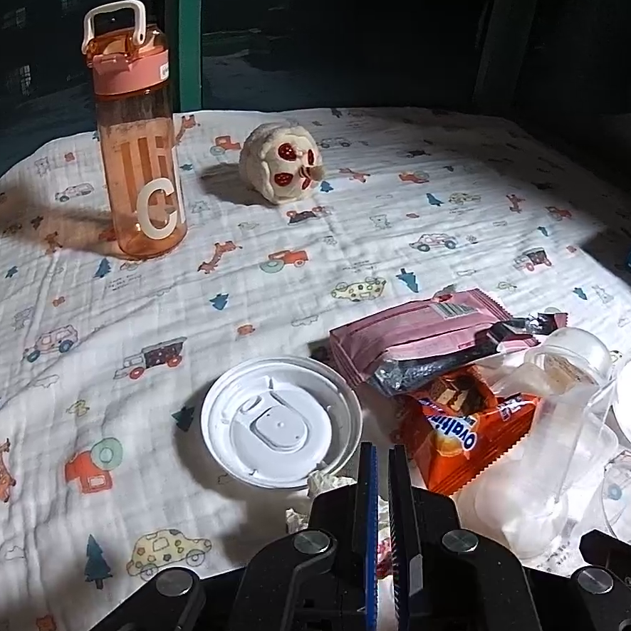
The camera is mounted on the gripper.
Input: Placing cropped thumbnails of the orange snack wrapper and the white lid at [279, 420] side by side in their original left-to-right order, which would be at the left end, the orange snack wrapper or the white lid?
Output: the white lid
Input: Would the claim 'the white lid sits to the left of the orange snack wrapper from the camera's view' be accurate?
Output: yes
